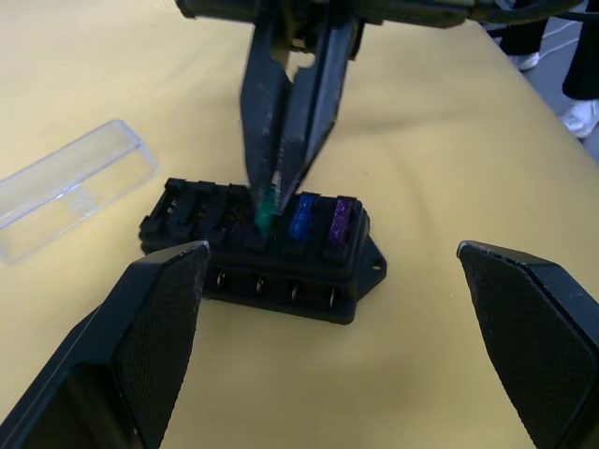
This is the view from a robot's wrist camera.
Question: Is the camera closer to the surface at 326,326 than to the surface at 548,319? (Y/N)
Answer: N

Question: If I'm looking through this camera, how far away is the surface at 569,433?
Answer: 61 mm

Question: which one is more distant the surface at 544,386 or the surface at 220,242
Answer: The surface at 220,242

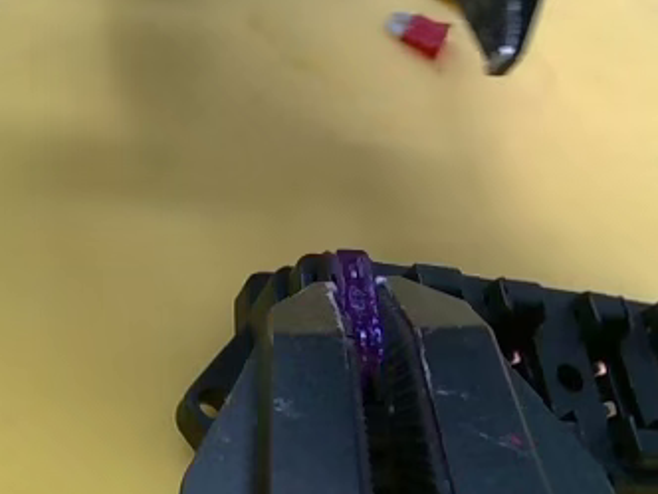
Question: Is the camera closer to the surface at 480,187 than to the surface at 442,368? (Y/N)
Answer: N

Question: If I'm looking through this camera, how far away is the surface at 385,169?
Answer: 177 mm

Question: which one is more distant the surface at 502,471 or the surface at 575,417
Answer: The surface at 575,417

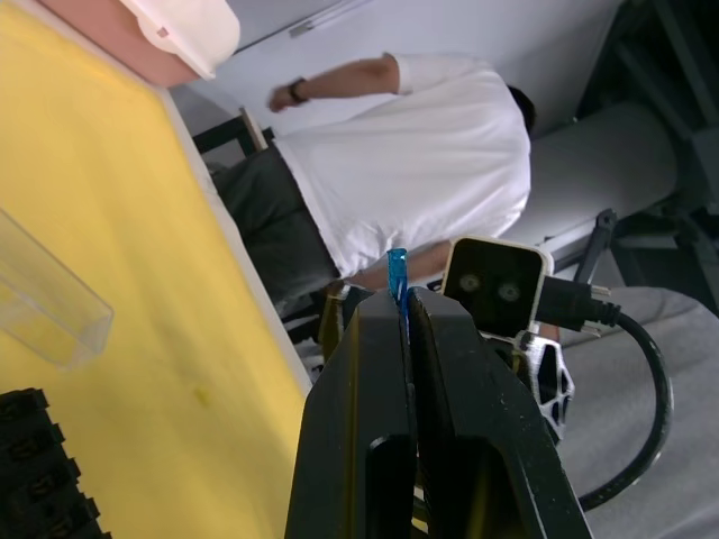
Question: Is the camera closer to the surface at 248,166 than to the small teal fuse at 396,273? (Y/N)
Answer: N

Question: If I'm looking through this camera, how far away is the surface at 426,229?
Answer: 1118 mm

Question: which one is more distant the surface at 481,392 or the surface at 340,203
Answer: The surface at 340,203

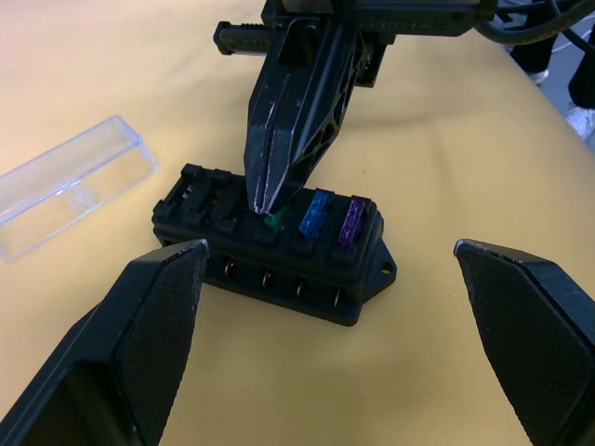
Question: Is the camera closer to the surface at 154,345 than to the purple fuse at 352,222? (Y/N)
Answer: Y

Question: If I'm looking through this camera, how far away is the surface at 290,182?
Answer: 126 mm

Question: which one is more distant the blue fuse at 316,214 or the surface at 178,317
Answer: The blue fuse at 316,214

